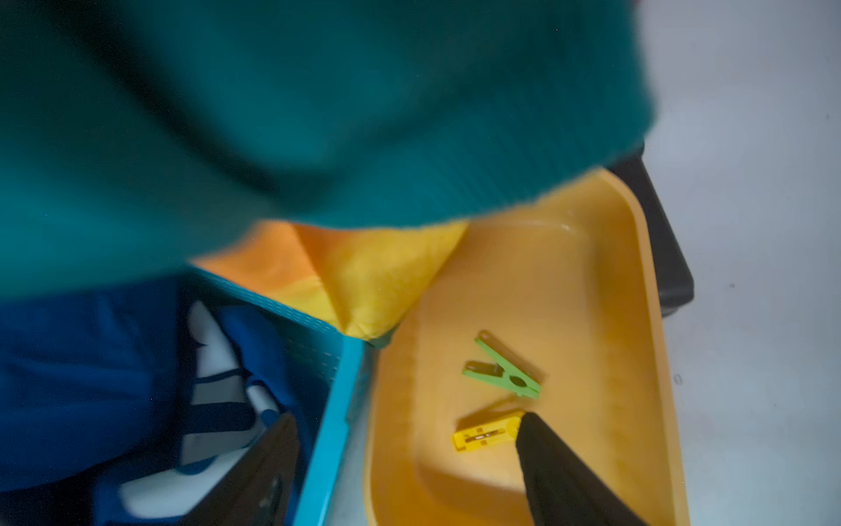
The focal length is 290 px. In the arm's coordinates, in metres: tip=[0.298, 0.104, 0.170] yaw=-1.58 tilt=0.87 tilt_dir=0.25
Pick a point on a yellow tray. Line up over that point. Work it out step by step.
Yellow tray: pixel (591, 282)
Where the gripper would land: (465, 404)
Offset right in the picture ≈ 0.105 m
Offset up in the picture ≈ 0.084 m
Picture right, in the arm's axes = (cos(yaw), sin(yaw)) = (cos(-1.58), sin(-1.58)) = (-0.009, -1.000)
Picture up, in the arm's axes = (-sin(yaw), cos(yaw)) = (1.000, -0.009)
Move = offset right * picture right + offset up * picture up = 0.105 * (-0.009, -1.000) + 0.084 * (1.000, -0.009) = (0.083, -0.106) m
Goal = tip + move = (0.298, 0.104) + (0.083, -0.106) = (0.381, -0.002) m
Length of the move = sqrt(0.083^2 + (-0.106)^2) = 0.135 m
Already lined up (within 0.02 m)? 0.135 >= 0.02, so no
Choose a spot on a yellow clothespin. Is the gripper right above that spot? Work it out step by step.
Yellow clothespin: pixel (484, 436)
Where the gripper would land: (465, 404)
Offset right in the picture ≈ 0.014 m
Offset up in the picture ≈ -0.020 m
Picture right, in the arm's axes = (cos(yaw), sin(yaw)) = (cos(-1.58), sin(-1.58)) = (-0.009, -1.000)
Picture up, in the arm's axes = (-sin(yaw), cos(yaw)) = (1.000, -0.009)
Move = offset right * picture right + offset up * picture up = 0.014 * (-0.009, -1.000) + (-0.020) * (1.000, -0.009) = (-0.020, -0.014) m
Goal = tip + move = (0.298, 0.104) + (-0.020, -0.014) = (0.278, 0.090) m
Length of the move = sqrt((-0.020)^2 + (-0.014)^2) = 0.024 m
Lined up (within 0.02 m)? 0.024 >= 0.02, so no
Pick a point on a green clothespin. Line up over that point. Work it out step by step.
Green clothespin: pixel (503, 371)
Where the gripper would land: (465, 404)
Offset right in the picture ≈ 0.032 m
Offset up in the picture ≈ 0.023 m
Picture right, in the arm's axes = (cos(yaw), sin(yaw)) = (cos(-1.58), sin(-1.58)) = (-0.009, -1.000)
Picture up, in the arm's axes = (-sin(yaw), cos(yaw)) = (1.000, -0.009)
Move = offset right * picture right + offset up * picture up = 0.032 * (-0.009, -1.000) + 0.023 * (1.000, -0.009) = (0.023, -0.032) m
Goal = tip + move = (0.298, 0.104) + (0.023, -0.032) = (0.321, 0.072) m
Length of the move = sqrt(0.023^2 + (-0.032)^2) = 0.039 m
Already lined up (within 0.02 m)? 0.039 >= 0.02, so no
